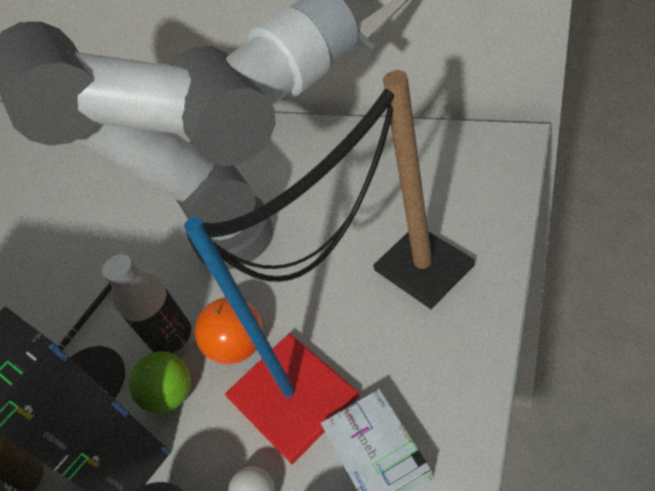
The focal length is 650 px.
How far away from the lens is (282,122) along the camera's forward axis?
0.931 metres

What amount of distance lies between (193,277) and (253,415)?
0.702 feet

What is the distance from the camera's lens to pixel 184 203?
70.6 cm

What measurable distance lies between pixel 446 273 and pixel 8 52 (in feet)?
1.537

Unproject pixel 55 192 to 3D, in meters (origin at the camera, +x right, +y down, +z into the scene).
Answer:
(-0.397, -0.077, 0.939)

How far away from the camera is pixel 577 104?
2.093 metres

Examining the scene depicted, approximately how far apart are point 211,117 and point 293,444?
0.313 metres

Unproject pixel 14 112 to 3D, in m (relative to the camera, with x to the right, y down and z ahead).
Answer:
(-0.258, -0.110, 0.529)

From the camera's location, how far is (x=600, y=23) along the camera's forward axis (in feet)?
7.597

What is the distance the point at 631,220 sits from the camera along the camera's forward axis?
5.855ft

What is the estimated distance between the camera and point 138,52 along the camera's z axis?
0.952 metres

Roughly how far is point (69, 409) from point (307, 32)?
0.386 m

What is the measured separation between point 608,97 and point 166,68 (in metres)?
1.867

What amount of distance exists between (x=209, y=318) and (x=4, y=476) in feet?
0.799

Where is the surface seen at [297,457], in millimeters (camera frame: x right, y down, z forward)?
(-29, 202, 616)

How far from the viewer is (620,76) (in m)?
2.132

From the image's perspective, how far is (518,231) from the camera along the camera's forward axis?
0.731 metres

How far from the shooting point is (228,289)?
0.496 meters

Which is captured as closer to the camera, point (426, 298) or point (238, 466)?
point (238, 466)
